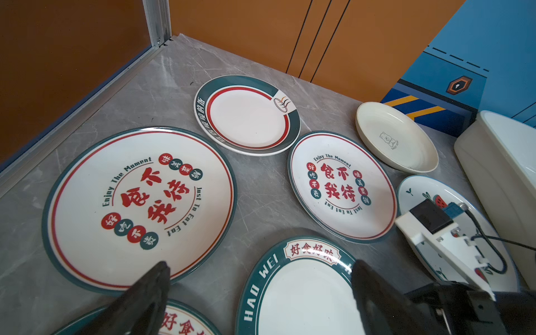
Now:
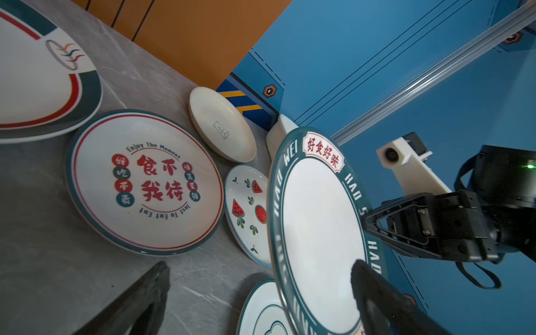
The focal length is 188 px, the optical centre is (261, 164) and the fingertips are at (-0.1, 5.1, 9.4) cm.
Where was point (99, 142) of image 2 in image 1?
[300, 154]
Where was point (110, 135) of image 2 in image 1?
[305, 150]
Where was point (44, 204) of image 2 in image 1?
[279, 189]
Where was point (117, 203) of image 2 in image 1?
[311, 195]
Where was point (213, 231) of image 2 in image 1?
[386, 235]
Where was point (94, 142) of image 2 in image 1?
[297, 154]
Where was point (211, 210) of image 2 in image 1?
[383, 215]
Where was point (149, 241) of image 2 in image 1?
[333, 226]
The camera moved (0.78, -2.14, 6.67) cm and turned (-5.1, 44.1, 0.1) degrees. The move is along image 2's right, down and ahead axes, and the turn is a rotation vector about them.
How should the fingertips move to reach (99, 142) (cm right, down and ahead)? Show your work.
Same point in image 1: (300, 154)
Lens distortion: small
Without the rotation = (300, 154) rotated by (5.1, -44.1, -0.1) degrees = (141, 133)
Parallax in x = 141 - 99 = 42 px
Pixels from centre = 141 - 261 = -120 px
Depth = (focal length · move right - pixels from centre · move ahead) / parallax = (188 · 0.78 - (-120) · 6.67) / 42 = (146.64 - (-800.4)) / 42 = 947.04 / 42 = 22.5 cm
Right of the camera ≈ -19.3 cm
Down from the camera ≈ -2.5 cm
Offset = (right, down, depth) - fingertips = (-19.3, -2.5, 22.5) - (-0.1, 5.1, 9.4) = (-19.2, -7.6, 13.1) cm
Would the fingertips close on that exact spot? no
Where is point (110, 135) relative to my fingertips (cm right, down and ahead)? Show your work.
Same point in image 1: (305, 150)
Lens distortion: small
Without the rotation = (305, 150) rotated by (5.1, -44.1, -0.1) degrees = (148, 129)
Parallax in x = 148 - 110 = 38 px
Pixels from centre = 148 - 261 = -113 px
Depth = (focal length · move right - pixels from centre · move ahead) / parallax = (188 · 0.78 - (-113) · 6.67) / 38 = (146.64 - (-753.71)) / 38 = 900.35 / 38 = 23.7 cm
Right of the camera ≈ -18.9 cm
Down from the camera ≈ -3.4 cm
Offset = (right, down, depth) - fingertips = (-18.9, -3.4, 23.7) - (-0.1, 5.1, 9.4) = (-18.8, -8.5, 14.3) cm
Would the fingertips close on that exact spot? no
